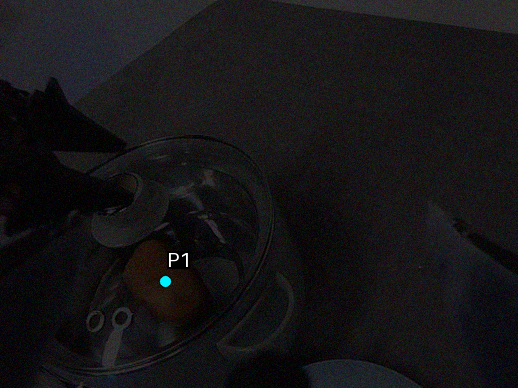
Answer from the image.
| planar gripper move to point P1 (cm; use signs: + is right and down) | (-8.5, 21.6) |
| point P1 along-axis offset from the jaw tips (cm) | 25.1 |
